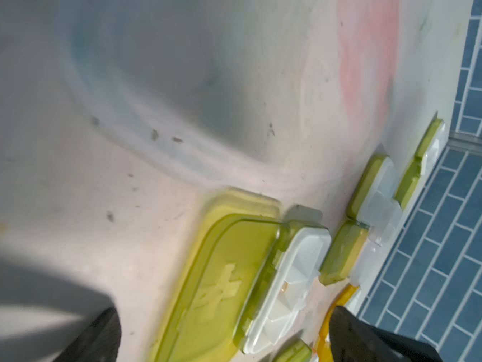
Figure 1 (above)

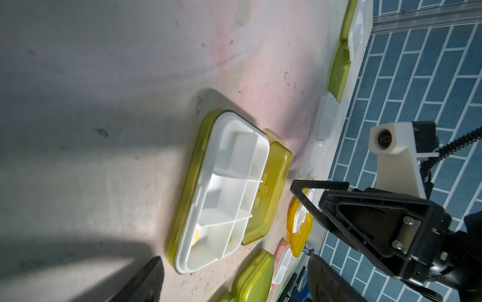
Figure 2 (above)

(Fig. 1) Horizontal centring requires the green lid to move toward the left.
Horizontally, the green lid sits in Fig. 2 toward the right.
